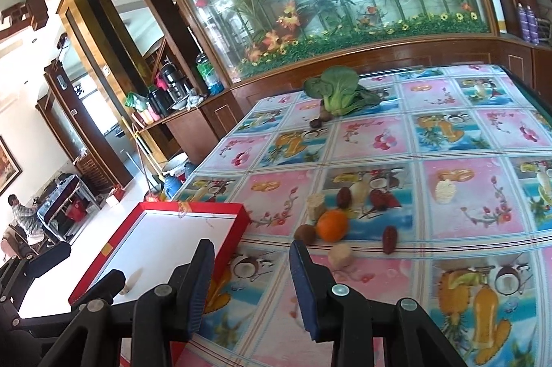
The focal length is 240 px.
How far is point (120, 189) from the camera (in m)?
2.983
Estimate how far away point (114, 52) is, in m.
1.582
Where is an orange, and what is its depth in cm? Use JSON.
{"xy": [331, 226], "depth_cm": 21.5}
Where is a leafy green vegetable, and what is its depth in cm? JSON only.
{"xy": [338, 87], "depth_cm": 39.8}
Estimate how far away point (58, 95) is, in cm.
237.5
